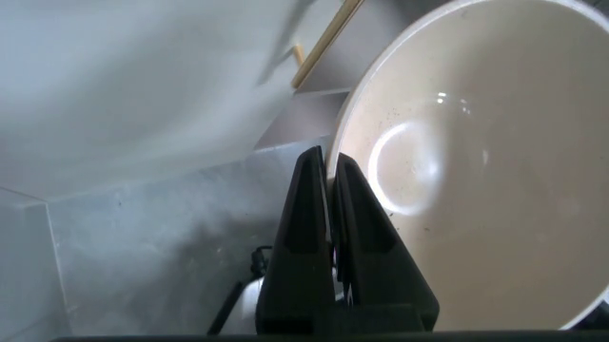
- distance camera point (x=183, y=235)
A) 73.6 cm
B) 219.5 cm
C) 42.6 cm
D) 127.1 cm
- A) 73.6 cm
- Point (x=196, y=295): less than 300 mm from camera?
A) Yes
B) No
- B) No
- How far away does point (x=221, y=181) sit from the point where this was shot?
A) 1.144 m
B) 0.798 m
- B) 0.798 m
